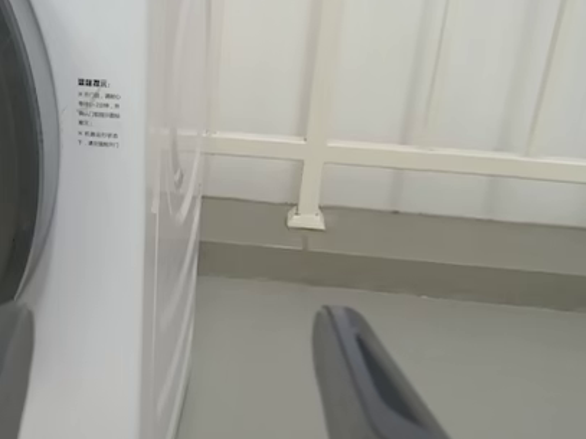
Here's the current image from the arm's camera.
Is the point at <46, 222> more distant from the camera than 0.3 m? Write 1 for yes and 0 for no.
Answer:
1
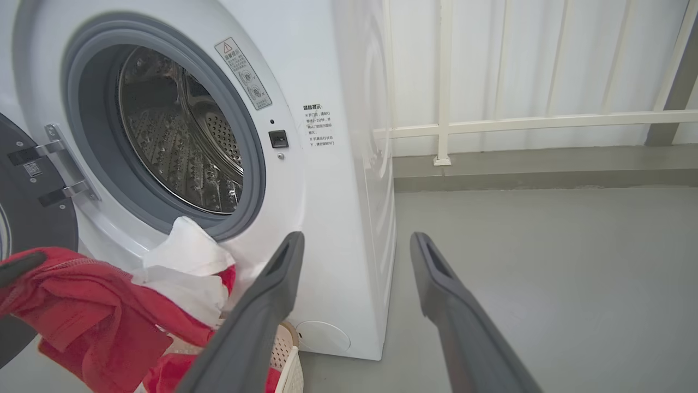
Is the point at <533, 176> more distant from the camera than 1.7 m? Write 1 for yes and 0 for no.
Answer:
0
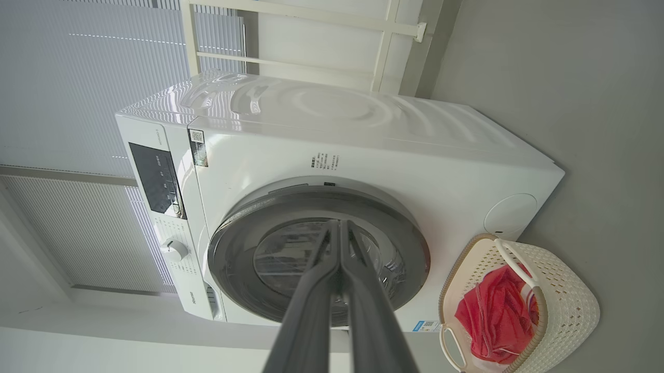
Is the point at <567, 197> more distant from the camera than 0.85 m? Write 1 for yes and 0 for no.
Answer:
0
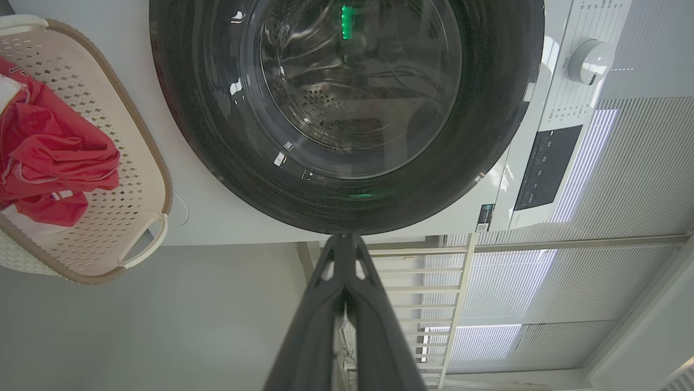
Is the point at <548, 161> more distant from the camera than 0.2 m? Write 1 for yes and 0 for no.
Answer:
1
